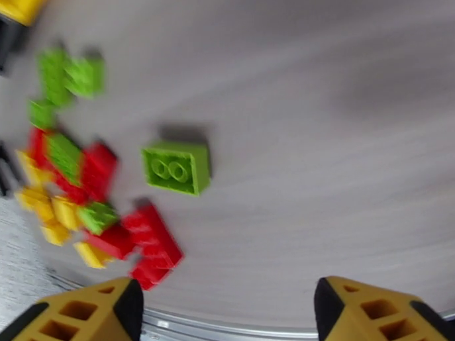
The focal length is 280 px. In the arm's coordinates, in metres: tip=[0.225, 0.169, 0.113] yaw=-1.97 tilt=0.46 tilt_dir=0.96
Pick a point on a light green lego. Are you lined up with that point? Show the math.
Light green lego: at (175, 166)
Going straight down, the gripper lands at: (307, 175)
Error right in the picture ≈ -0.088 m
Error up in the picture ≈ 0.000 m
Picture right, in the arm's axes = (cos(yaw), sin(yaw)) = (cos(-1.97), sin(-1.97)) = (-0.389, -0.921)
Picture up, in the arm's axes = (-sin(yaw), cos(yaw)) = (0.921, -0.389)
Move = error right × picture right + error up × picture up = -0.088 × (-0.389, -0.921) + 0.000 × (0.921, -0.389) = (0.034, 0.081) m
Target = tip + move = (0.225, 0.169) + (0.034, 0.081) = (0.259, 0.250) m
Length of the move = √(0.034² + 0.081²) = 0.088 m
Lined up (within 0.02 m)? 0.088 ≥ 0.02, so no
